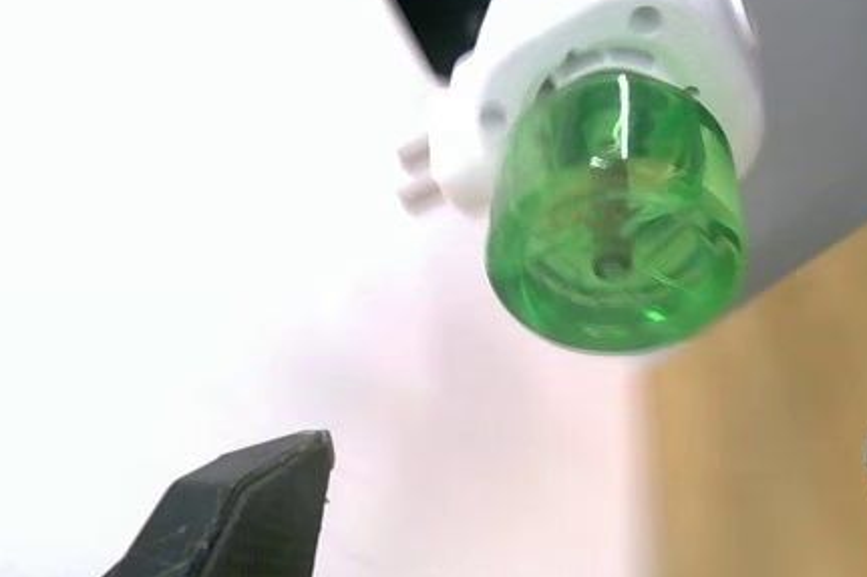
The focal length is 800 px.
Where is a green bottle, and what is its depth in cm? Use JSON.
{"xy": [616, 242], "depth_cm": 12.9}
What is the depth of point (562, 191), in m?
0.123
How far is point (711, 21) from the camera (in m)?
0.140
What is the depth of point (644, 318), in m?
0.138
